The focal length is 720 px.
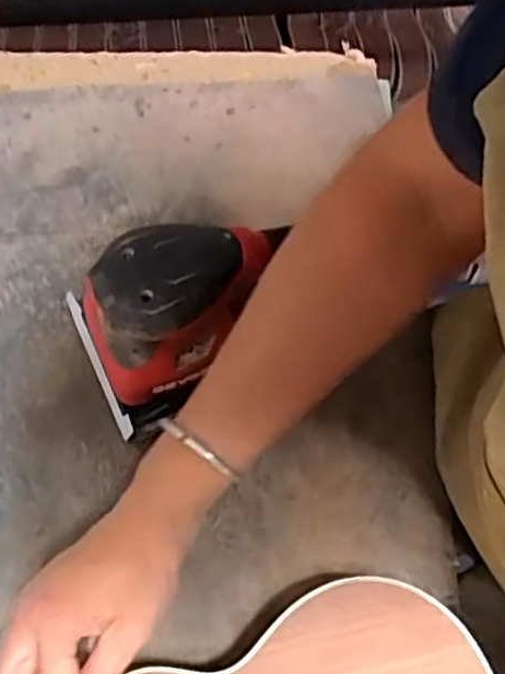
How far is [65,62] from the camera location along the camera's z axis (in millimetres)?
682

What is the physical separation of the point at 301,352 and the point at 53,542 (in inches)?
8.94

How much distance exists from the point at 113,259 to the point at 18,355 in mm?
151

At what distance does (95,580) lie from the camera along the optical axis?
0.38 meters

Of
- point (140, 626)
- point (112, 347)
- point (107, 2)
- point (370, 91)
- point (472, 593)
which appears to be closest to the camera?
point (140, 626)

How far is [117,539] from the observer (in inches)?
15.14

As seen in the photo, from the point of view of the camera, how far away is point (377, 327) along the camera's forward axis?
41.2 centimetres

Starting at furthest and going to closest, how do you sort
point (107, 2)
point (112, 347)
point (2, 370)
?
point (107, 2), point (2, 370), point (112, 347)

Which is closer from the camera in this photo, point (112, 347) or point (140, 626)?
point (140, 626)

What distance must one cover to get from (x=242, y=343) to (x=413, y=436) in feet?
0.60

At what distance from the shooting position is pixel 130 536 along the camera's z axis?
15.10 inches

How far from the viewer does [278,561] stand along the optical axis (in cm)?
49.4

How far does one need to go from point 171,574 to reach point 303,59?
0.51 meters

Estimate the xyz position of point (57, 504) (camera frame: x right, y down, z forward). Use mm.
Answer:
(-140, 120, 501)

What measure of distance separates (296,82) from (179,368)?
33.1cm

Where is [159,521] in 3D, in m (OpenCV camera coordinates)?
(-0.051, 0.101, 0.387)

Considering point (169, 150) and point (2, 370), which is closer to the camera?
point (2, 370)

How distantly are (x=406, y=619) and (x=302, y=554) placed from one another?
9.9 cm

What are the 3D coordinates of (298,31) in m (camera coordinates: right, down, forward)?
(0.094, -0.633, 1.540)

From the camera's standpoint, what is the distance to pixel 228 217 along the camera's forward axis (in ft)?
2.08

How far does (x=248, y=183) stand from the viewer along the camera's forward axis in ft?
2.10

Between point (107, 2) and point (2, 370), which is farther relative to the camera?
point (107, 2)

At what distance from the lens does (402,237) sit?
1.274 ft
